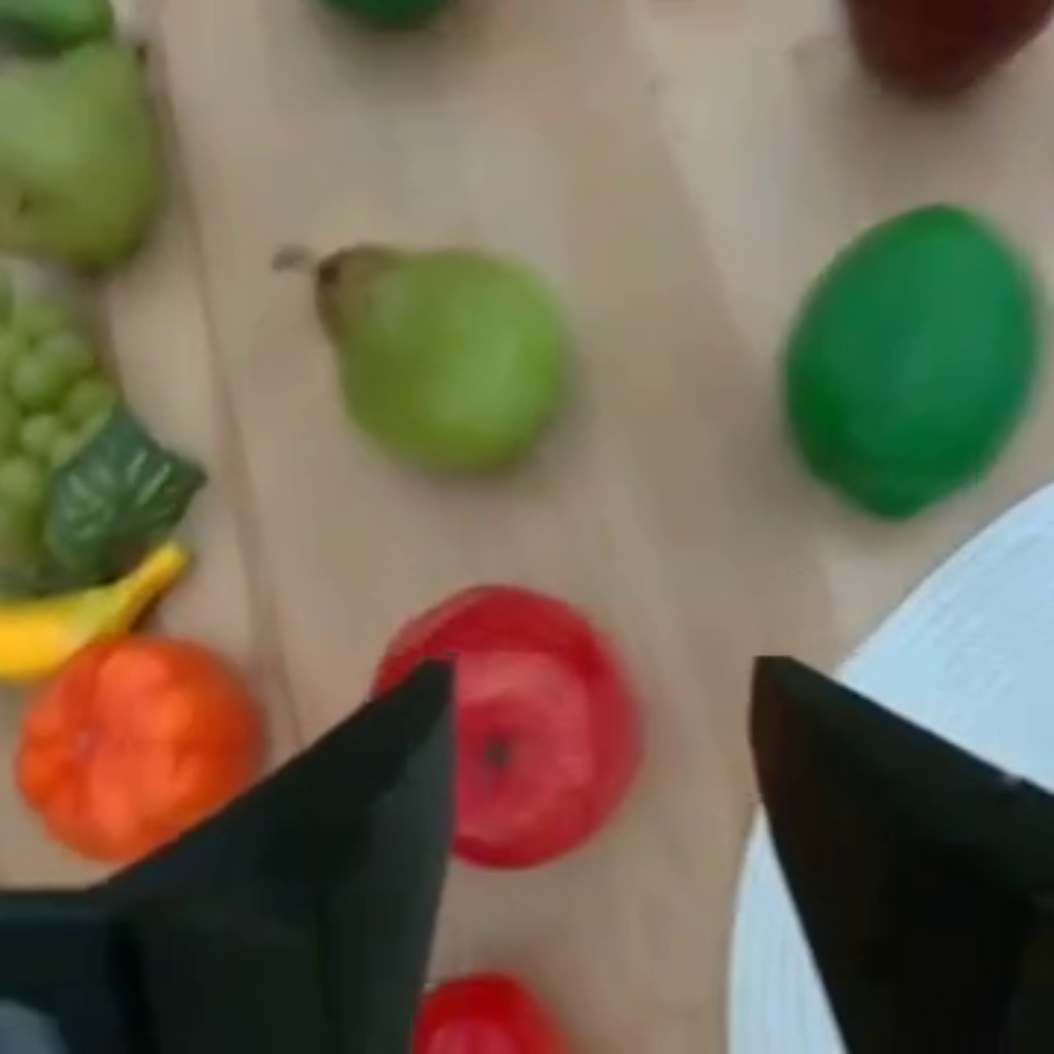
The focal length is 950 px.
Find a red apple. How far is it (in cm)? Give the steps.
Location: (507, 727)
Edge pixels: (455, 598), (581, 843)
Size in the image = sqrt((581 - 455)^2 + (843 - 598)^2) = 276 px
Real size ≈ 7.5 cm
Depth = focal length * real size / size in the image = 950 * 7.5 / 276 = 25.8 cm
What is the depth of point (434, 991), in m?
0.28
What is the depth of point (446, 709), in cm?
9.3
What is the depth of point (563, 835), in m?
0.25
